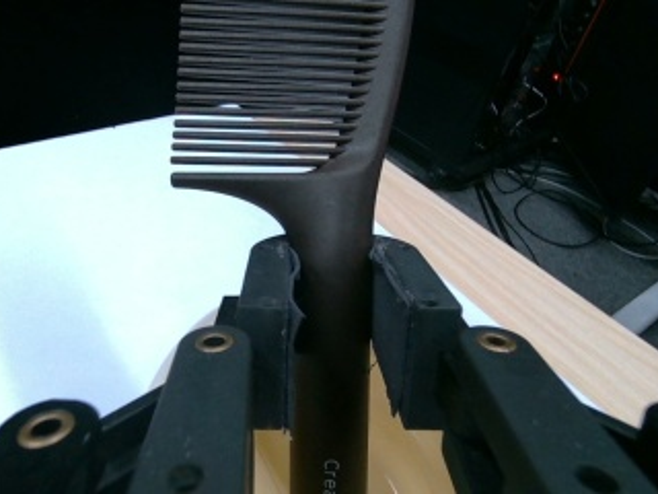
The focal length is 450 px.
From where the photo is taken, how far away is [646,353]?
30.2 cm

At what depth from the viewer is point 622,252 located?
1468 mm

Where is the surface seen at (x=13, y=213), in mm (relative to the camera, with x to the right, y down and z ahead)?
(-209, -22, 278)

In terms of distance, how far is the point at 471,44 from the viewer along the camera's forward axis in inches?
54.85

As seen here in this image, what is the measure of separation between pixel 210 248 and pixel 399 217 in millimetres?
163

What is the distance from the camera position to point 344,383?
0.085 metres

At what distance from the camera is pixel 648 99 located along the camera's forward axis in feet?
4.295

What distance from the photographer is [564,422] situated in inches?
2.16

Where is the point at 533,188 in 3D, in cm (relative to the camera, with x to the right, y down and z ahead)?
(74.0, -21.3, 168.6)

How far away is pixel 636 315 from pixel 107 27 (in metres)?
1.350

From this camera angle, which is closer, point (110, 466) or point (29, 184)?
point (110, 466)

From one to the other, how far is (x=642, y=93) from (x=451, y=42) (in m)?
0.554

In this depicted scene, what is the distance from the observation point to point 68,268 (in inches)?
9.90

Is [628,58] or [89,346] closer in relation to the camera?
[89,346]

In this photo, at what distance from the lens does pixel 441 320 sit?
7.3 centimetres

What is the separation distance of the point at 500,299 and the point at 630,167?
1331 mm

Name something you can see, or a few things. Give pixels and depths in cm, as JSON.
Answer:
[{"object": "comb", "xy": [336, 206], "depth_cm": 8.2}]

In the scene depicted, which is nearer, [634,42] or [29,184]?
[29,184]
